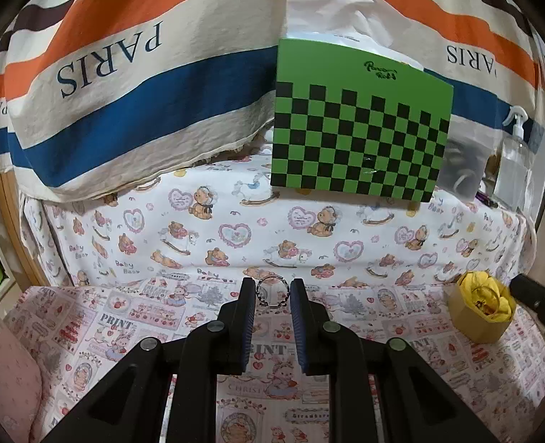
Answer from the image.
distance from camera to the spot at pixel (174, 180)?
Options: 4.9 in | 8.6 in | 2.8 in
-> 8.6 in
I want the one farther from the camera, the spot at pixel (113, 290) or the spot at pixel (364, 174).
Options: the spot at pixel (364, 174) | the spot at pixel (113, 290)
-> the spot at pixel (113, 290)
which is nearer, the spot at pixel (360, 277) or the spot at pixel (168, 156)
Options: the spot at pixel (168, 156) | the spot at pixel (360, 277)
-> the spot at pixel (168, 156)
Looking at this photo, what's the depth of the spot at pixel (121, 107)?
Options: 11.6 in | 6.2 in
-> 6.2 in
